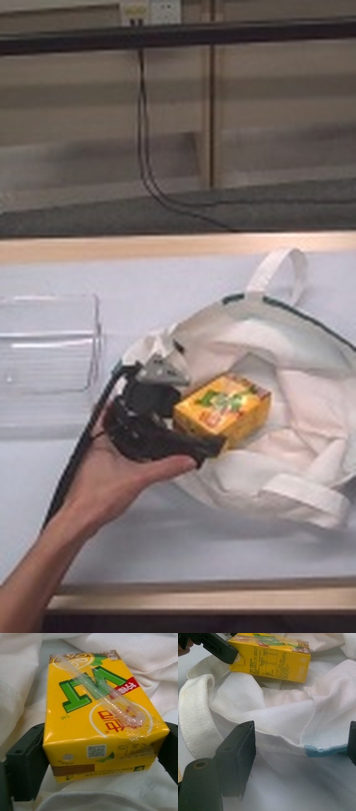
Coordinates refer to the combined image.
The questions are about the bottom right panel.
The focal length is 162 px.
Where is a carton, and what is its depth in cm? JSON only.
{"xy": [273, 656], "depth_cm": 20.6}
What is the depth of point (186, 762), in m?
0.194
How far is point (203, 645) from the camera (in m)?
0.194
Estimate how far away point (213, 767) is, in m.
0.063
